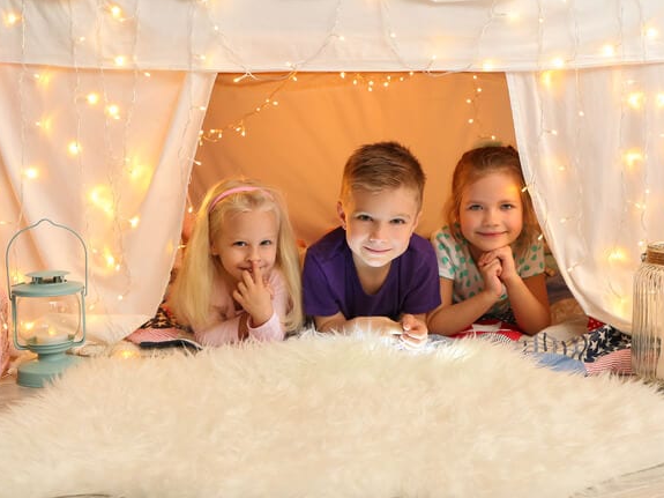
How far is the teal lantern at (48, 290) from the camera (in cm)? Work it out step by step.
Edges: (41, 218), (58, 376)
Actual size: about 33.2 cm
Size in the image = sqrt((58 - 41)^2 + (376 - 218)^2) = 159 px
Focal length: about 800 px
Depth = focal length * actual size / size in the image = 800 * 33.2 / 159 = 167.0 cm
